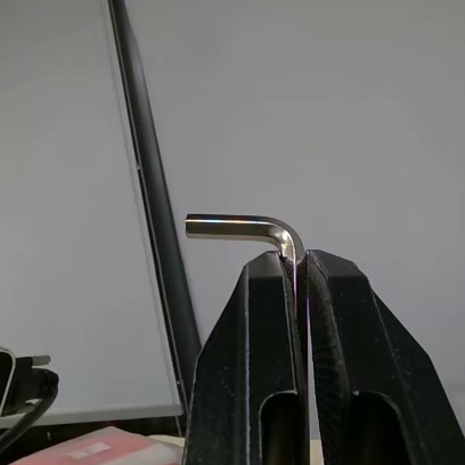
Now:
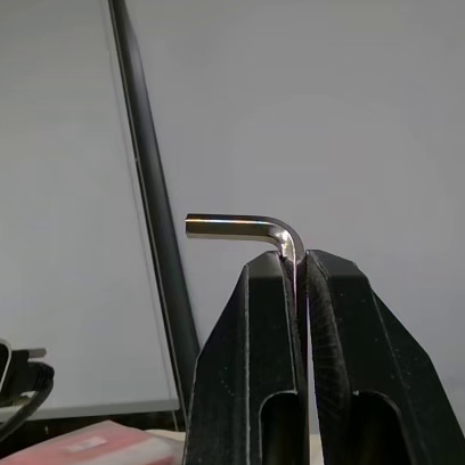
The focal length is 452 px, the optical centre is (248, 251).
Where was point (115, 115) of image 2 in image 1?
[116, 120]
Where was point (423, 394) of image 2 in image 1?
on the gripper
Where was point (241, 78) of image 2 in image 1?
[241, 81]
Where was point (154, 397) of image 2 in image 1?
[157, 402]
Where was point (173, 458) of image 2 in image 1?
[177, 464]
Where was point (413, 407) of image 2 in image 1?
on the gripper
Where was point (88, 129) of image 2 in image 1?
[89, 133]
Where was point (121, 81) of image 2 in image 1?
[121, 85]
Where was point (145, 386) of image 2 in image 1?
[147, 391]
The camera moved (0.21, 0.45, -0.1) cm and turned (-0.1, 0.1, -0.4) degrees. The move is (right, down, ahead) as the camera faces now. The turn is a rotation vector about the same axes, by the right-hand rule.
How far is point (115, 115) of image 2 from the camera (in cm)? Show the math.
In image 1: (116, 120)
Lens distortion: small
Corrected for the turn = (116, 120) rotated by (0.1, -0.1, 0.4) degrees = (116, 118)
Shift in y = 118 − 115 = 3 px, too small to triangulate
Estimated depth ≈ 89.3 cm
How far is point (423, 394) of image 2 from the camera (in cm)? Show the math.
In image 1: it moves with the camera, so can't triangulate
Estimated depth ≈ 6.1 cm
